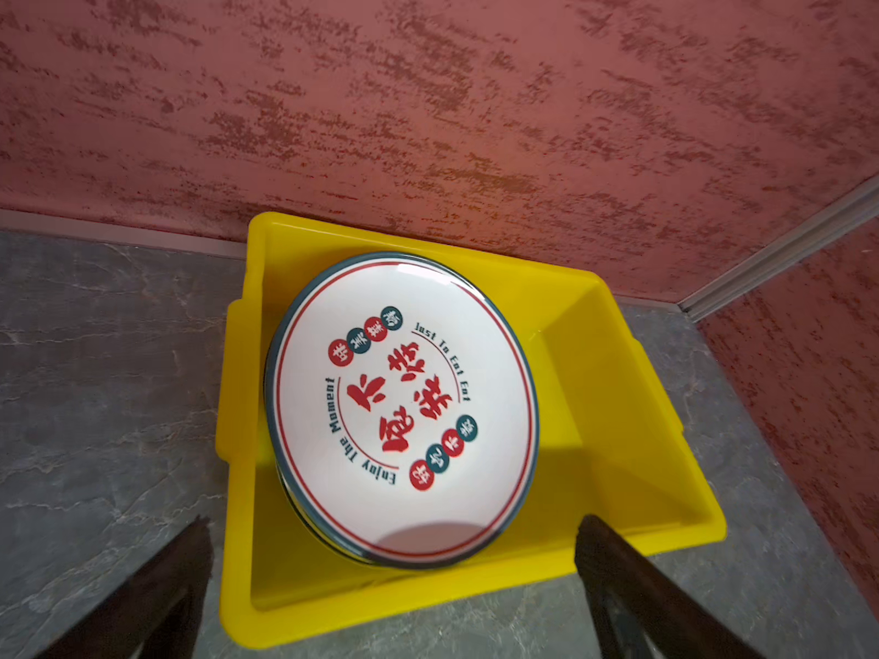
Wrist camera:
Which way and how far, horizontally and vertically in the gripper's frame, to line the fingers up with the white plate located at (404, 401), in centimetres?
right: 0.9 cm / down: 7.7 cm
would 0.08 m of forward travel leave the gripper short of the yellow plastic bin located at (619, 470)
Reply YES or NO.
YES
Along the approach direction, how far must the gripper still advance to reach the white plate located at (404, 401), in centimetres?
15.6 cm
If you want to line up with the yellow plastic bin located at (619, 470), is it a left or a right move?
right
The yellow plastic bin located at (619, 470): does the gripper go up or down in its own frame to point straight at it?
down
